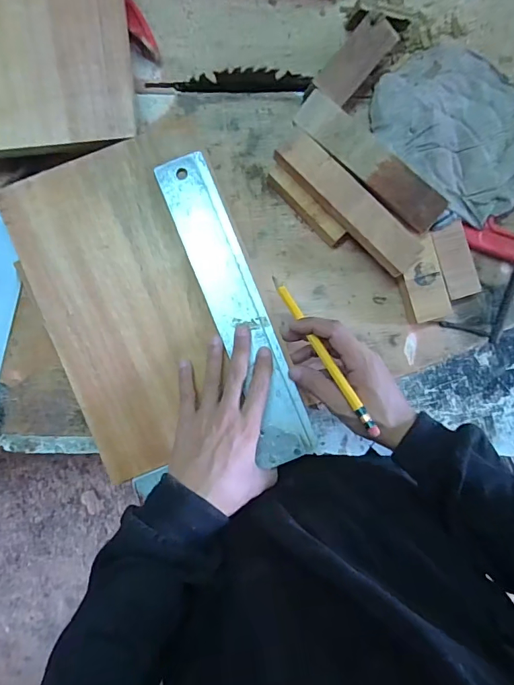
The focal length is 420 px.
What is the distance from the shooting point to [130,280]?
410 millimetres

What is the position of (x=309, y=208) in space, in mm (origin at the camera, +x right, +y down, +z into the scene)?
(54, -139, 441)

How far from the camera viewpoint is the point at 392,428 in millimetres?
372

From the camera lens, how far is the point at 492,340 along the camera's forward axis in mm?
459

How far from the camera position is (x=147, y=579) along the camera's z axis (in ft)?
1.013

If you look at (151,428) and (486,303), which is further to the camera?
(486,303)

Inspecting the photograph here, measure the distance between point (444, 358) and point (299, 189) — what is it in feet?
0.785

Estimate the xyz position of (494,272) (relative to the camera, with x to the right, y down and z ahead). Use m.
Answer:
(0.260, -0.076, 0.465)

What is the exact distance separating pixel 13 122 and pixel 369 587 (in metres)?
0.491

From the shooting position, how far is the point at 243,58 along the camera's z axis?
1.530 feet

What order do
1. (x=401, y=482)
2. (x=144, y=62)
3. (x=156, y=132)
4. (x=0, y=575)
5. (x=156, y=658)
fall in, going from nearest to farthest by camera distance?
1. (x=156, y=658)
2. (x=401, y=482)
3. (x=156, y=132)
4. (x=144, y=62)
5. (x=0, y=575)

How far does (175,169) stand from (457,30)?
0.355m

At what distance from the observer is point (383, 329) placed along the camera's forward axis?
1.520 ft

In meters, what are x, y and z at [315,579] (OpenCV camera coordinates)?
(0.037, 0.149, 0.266)

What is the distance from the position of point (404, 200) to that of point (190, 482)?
0.332m

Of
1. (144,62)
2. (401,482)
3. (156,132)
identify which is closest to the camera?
(401,482)

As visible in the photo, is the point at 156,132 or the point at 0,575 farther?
the point at 0,575

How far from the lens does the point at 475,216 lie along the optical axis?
0.447m

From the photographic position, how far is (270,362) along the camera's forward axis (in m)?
0.400

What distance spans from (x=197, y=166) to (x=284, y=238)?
11.8 centimetres

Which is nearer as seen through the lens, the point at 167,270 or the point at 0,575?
the point at 167,270

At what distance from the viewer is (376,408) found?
37.0 centimetres

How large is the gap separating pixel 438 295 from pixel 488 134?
0.180 metres
